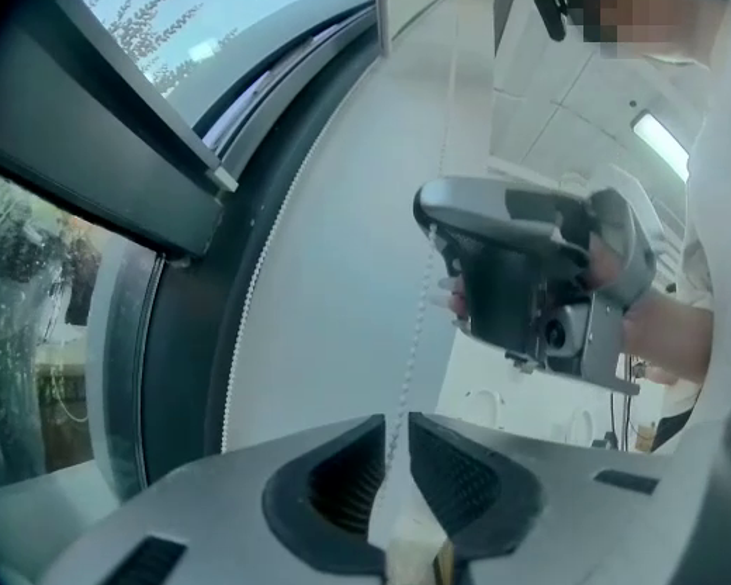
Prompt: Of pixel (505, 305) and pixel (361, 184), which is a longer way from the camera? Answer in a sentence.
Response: Pixel (361, 184) is deeper.

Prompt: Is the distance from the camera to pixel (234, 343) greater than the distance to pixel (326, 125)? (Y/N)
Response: N

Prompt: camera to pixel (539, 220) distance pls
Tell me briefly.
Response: Roughly 8.2 centimeters from the viewpoint.

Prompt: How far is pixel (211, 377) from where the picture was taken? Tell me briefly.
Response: 19.4 centimeters, roughly.

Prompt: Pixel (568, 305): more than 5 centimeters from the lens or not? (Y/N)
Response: Y

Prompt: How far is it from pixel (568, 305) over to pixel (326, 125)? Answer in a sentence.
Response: My estimate is 35.7 centimeters.

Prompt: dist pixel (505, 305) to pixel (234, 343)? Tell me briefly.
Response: About 26.0 centimeters, straight-line.

